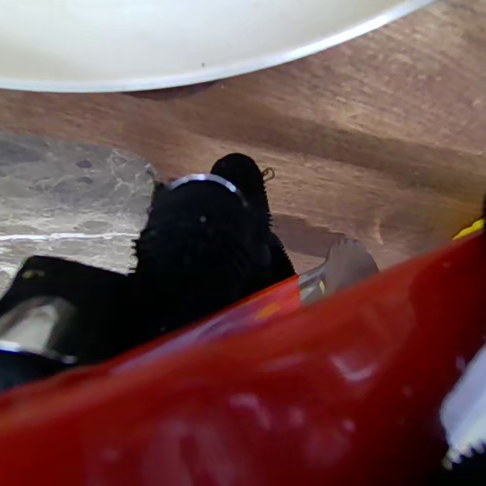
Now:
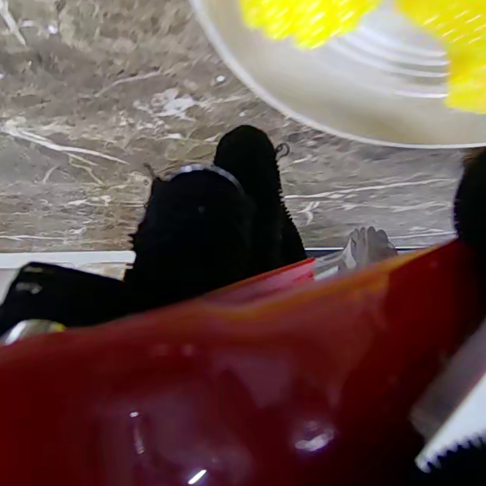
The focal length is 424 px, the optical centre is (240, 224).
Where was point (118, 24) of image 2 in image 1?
out of view
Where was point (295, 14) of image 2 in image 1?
out of view
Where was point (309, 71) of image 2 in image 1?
out of view
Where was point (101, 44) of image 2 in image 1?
out of view
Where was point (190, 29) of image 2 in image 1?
out of view
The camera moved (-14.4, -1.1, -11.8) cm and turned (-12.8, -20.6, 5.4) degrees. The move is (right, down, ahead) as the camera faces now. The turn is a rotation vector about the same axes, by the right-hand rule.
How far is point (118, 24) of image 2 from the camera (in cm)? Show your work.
Same point in image 1: out of view, so can't triangulate
Estimated depth ≈ 18.4 cm
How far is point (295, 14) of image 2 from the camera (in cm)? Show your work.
Same point in image 1: out of view, so can't triangulate
Estimated depth ≈ 11.8 cm
